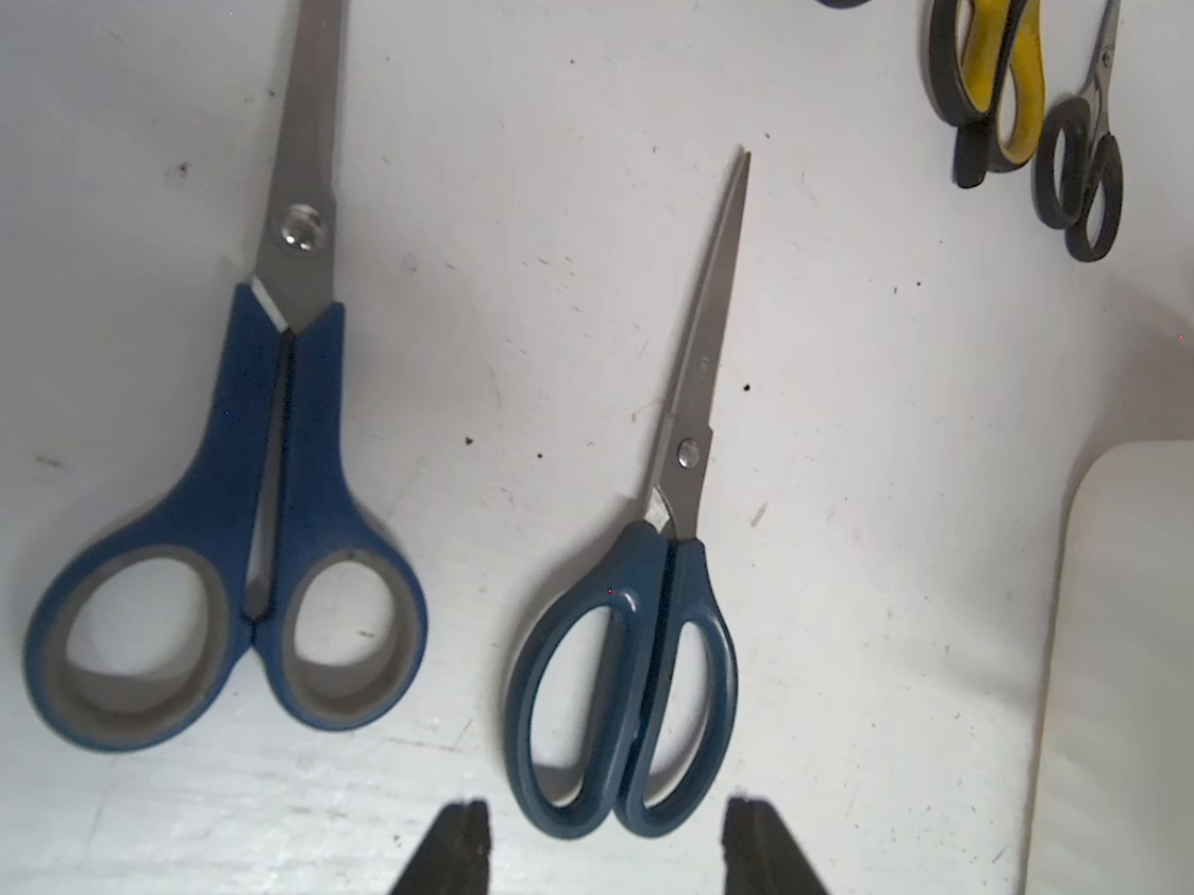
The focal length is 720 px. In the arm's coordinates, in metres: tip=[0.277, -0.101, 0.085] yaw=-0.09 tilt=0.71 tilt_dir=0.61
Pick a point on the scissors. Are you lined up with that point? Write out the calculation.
Scissors: pixel (207, 524)
Spot straight below the gripper: (425, 658)
Gap right in the picture ~ -0.042 m
Gap up in the picture ~ 0.032 m
Picture right, in the arm's axes = (cos(yaw), sin(yaw)) = (cos(-0.09), sin(-0.09)) = (0.996, -0.090)
Picture up, in the arm's axes = (-sin(yaw), cos(yaw)) = (0.090, 0.996)
Move = gap right * picture right + gap up * picture up = -0.042 * (0.996, -0.090) + 0.032 * (0.090, 0.996) = (-0.039, 0.036) m
Goal = tip + move = (0.277, -0.101) + (-0.039, 0.036) = (0.238, -0.065) m
Length of the move = sqrt((-0.039)**2 + 0.036**2) = 0.053 m
Lined up (within 0.02 m)? 0.053 >= 0.02, so no
